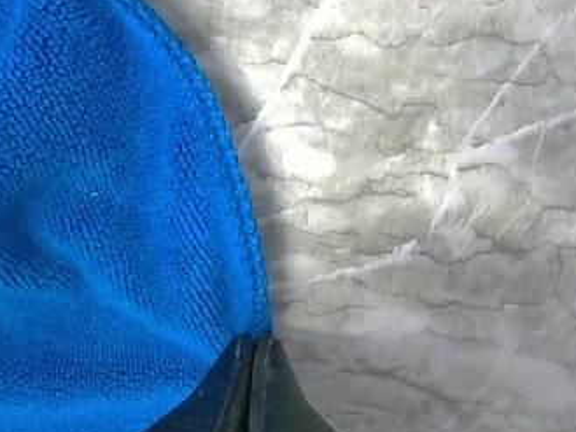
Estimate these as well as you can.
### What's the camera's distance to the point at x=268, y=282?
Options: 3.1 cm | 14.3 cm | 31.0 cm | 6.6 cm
14.3 cm

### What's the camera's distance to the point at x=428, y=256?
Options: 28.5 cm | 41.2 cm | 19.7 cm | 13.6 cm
13.6 cm

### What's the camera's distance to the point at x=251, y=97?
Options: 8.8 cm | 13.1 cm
13.1 cm

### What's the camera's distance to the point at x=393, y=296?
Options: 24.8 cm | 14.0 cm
14.0 cm

